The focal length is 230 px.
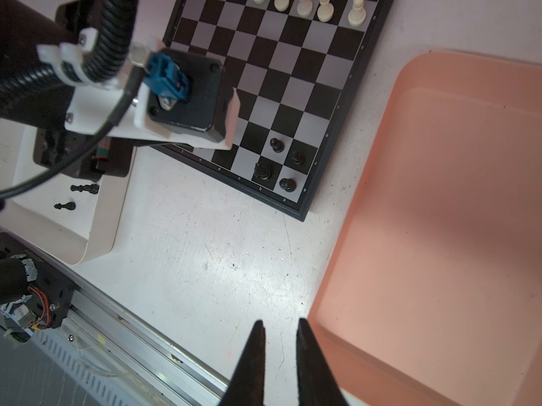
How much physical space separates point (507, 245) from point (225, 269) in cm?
27.4

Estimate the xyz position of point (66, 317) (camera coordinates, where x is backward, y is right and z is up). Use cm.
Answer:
(-35.9, -31.2, -16.4)

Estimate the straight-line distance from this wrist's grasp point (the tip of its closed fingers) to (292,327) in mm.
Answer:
172

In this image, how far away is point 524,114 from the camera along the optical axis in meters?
0.187

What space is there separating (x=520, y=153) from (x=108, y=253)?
483mm

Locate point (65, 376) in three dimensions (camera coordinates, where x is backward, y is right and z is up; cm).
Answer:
(-35.2, -30.8, -24.4)

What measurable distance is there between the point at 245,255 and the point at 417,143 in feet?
0.687

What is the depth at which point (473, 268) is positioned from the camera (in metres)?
0.194

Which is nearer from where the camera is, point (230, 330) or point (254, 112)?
point (254, 112)

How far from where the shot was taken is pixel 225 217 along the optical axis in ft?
0.911

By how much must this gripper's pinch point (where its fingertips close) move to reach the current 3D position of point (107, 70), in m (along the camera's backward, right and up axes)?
(0.005, -0.065, 0.098)

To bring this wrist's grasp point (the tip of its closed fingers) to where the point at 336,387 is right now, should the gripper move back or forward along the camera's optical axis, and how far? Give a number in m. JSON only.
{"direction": "back", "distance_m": 0.034}

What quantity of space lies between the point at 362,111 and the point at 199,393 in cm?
36.0

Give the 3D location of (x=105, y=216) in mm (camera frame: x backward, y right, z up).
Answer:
(-308, -218, -16)

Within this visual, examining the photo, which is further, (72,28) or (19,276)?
(19,276)

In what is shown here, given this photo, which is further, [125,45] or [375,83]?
[375,83]

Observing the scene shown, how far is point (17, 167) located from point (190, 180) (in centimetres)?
35.7

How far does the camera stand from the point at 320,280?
0.238 metres

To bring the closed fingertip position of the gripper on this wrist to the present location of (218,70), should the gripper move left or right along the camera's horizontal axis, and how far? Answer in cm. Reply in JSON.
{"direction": "left", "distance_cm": 2.6}

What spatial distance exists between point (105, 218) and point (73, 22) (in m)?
0.229

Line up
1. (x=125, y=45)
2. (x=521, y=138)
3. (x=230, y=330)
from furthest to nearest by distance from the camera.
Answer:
(x=230, y=330) > (x=521, y=138) > (x=125, y=45)

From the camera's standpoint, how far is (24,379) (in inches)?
15.04

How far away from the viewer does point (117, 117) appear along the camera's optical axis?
0.092m

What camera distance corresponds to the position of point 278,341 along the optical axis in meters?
0.251

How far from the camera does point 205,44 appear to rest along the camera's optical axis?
0.271 m

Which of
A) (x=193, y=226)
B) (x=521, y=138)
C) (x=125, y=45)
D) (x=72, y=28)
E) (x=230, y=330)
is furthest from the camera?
(x=193, y=226)

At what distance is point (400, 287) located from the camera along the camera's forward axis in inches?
8.35
